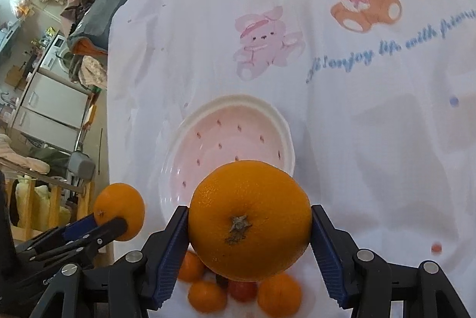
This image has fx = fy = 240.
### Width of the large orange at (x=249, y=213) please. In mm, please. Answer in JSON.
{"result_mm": 57}

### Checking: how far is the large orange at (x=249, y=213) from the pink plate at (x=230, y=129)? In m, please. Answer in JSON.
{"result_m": 0.225}

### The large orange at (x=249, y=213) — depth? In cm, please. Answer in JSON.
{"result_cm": 9.7}

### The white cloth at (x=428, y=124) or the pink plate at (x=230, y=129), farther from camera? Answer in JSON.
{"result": "pink plate"}

